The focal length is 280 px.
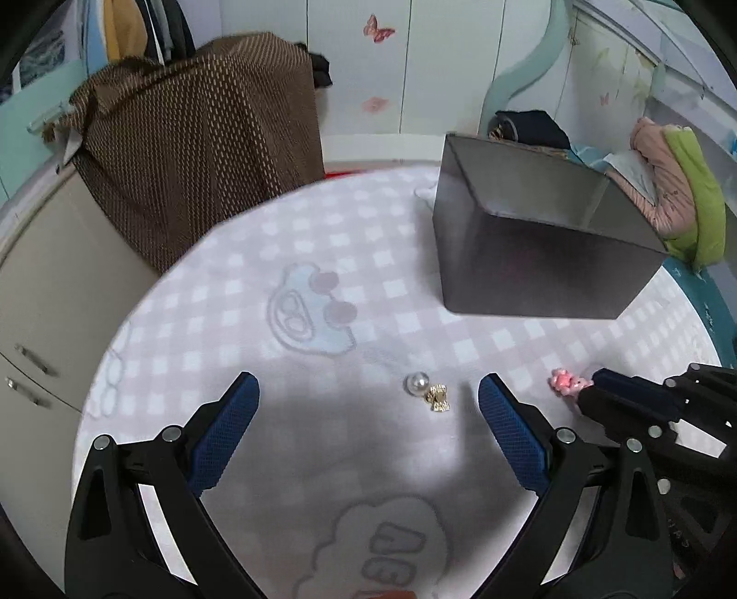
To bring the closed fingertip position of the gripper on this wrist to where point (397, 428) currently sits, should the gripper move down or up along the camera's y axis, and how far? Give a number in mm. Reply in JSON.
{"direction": "down", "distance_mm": 23}

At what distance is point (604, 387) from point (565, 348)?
0.123ft

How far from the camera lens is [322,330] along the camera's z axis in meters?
0.146

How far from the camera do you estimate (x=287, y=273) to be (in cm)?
16.9

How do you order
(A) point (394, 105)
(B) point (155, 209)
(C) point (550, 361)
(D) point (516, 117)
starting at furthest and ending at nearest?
(A) point (394, 105), (D) point (516, 117), (B) point (155, 209), (C) point (550, 361)

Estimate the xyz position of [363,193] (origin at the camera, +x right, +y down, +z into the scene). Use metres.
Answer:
(-0.005, -0.085, 0.222)

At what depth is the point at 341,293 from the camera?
0.160 meters

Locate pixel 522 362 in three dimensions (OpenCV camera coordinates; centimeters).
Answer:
(8.2, 3.5, 13.3)

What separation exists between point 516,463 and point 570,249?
95 millimetres

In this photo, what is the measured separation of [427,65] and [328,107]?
45.9 cm

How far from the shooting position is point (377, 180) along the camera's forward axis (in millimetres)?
234

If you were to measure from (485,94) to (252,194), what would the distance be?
1.124 m

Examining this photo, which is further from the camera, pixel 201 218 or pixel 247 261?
pixel 201 218

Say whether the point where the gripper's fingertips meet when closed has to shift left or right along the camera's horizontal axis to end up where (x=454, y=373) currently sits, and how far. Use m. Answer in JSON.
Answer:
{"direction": "right", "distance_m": 0.042}

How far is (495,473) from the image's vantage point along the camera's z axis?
99mm

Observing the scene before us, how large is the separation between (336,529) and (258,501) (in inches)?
1.39

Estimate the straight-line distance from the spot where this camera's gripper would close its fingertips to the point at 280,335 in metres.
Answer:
0.050

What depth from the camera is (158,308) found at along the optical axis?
152 mm

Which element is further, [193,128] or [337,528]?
[193,128]

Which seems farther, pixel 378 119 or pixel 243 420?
pixel 378 119

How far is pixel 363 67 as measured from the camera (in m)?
0.866

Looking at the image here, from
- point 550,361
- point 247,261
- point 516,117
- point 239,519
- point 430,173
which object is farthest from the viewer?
point 516,117

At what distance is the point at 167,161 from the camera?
1.344 feet

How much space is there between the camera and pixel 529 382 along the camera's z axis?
0.125 meters

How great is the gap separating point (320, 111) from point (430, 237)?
44.50 inches

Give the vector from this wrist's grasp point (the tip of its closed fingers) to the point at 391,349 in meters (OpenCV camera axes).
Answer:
(0.012, -0.008, 0.009)

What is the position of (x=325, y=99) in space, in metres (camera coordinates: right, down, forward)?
(-0.182, -0.822, 0.965)
